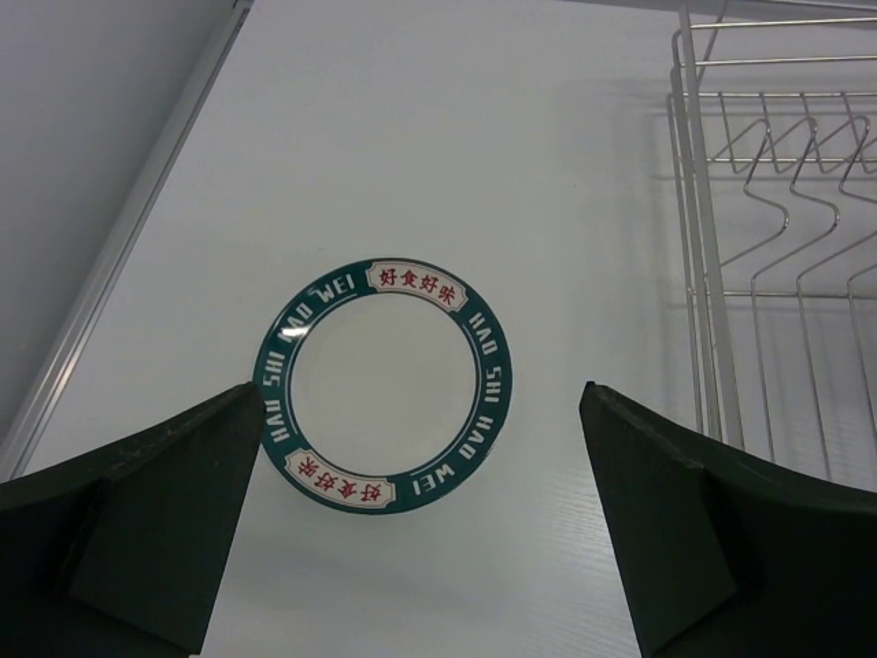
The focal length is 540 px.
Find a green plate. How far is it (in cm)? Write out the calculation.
Position in the image: (384, 411)
Edge pixels: (366, 261), (403, 511)
Size in the image = sqrt((403 - 366)**2 + (511 - 261)**2) = 253 px
Actual size ~ 18.4 cm
Distance from the camera = focal length * actual size / size in the image = 540 * 18.4 / 253 = 39.3 cm
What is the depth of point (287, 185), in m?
0.458
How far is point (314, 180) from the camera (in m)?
0.457
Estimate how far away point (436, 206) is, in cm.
43.5
